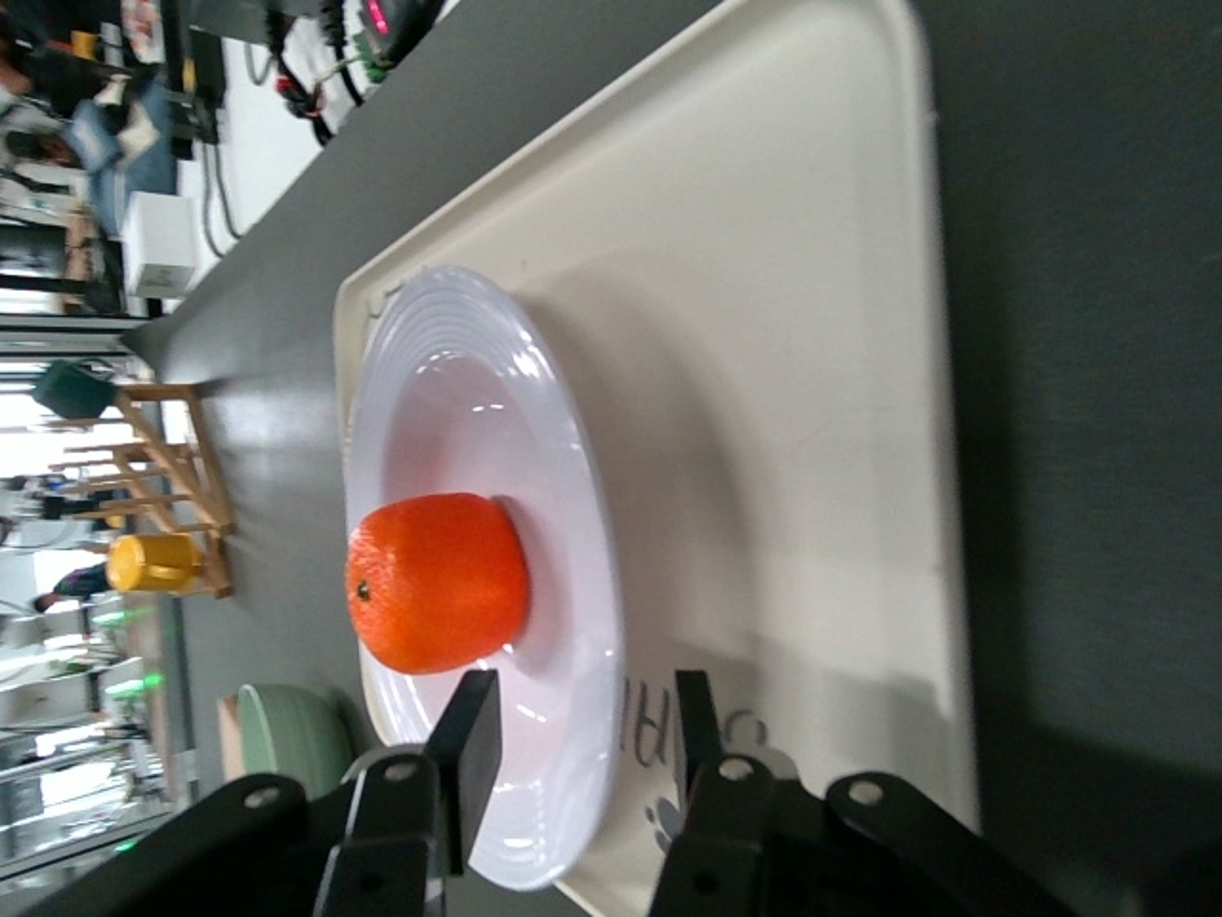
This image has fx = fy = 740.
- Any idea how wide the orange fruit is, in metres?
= 0.063
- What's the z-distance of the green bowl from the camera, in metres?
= 0.494
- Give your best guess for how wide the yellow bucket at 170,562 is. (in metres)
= 0.063
